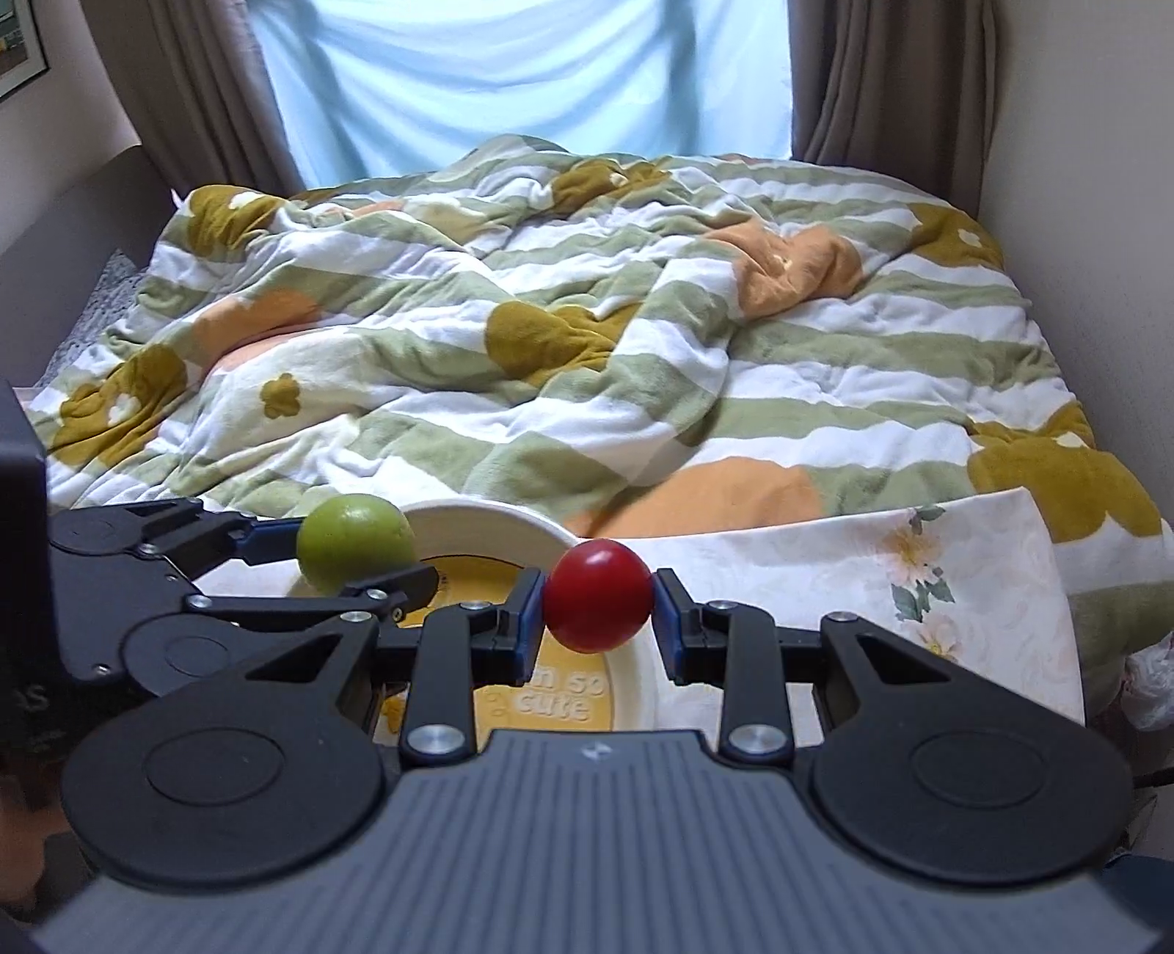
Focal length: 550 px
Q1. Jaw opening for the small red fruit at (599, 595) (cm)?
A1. 2.9 cm

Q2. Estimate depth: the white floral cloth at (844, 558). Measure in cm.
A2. 25.9 cm

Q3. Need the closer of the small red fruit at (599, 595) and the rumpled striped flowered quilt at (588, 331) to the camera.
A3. the small red fruit

